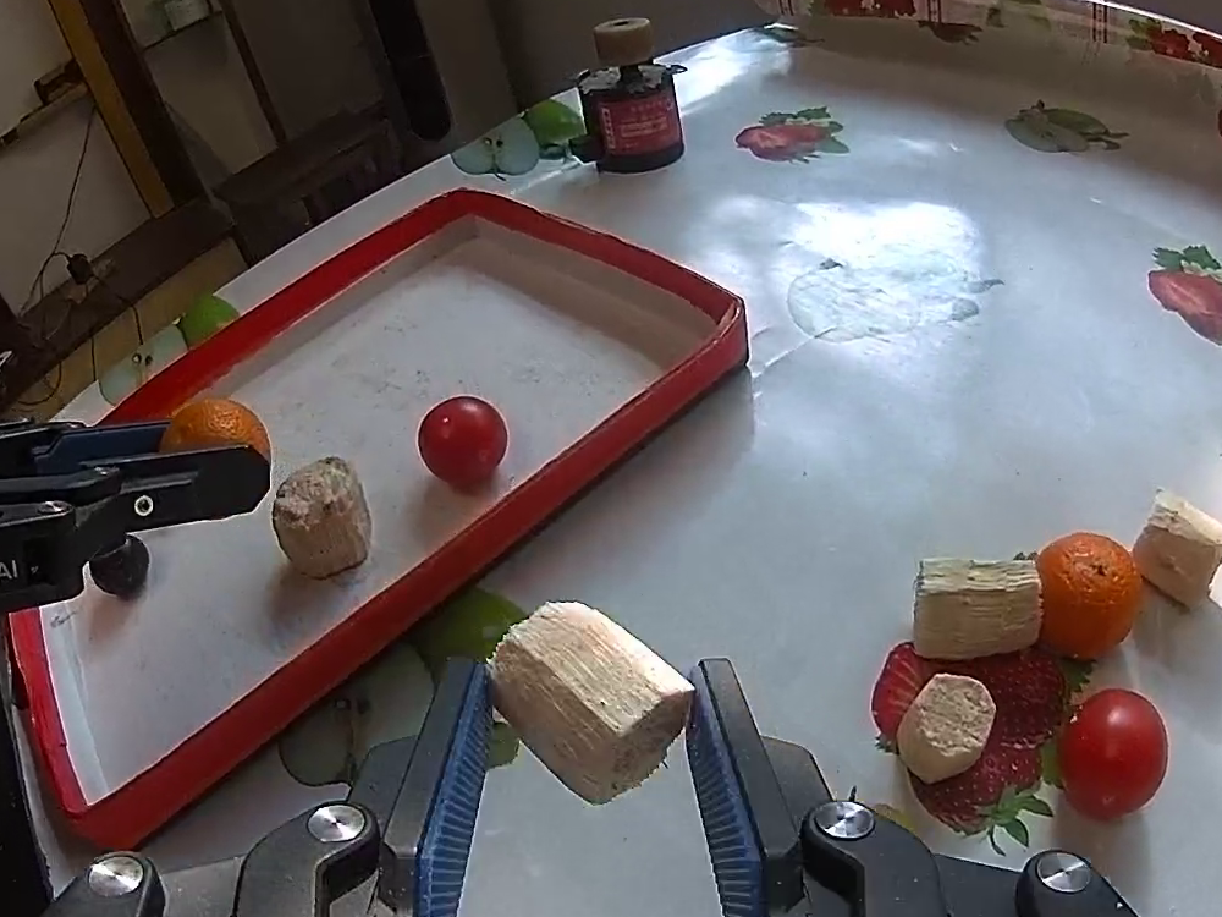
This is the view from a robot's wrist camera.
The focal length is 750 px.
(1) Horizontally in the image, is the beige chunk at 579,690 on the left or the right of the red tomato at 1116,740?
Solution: Left
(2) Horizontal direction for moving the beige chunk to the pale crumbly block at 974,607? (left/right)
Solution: Right
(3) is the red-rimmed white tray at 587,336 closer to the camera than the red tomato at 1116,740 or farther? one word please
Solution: Farther
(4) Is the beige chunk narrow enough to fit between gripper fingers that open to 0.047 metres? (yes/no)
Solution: Yes
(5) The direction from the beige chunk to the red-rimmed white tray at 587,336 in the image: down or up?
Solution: Up
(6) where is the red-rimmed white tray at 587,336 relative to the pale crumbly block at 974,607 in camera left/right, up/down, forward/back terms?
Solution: 0.103 metres left, then 0.097 metres up, then 0.142 metres forward
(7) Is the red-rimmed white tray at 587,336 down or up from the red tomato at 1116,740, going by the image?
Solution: Up
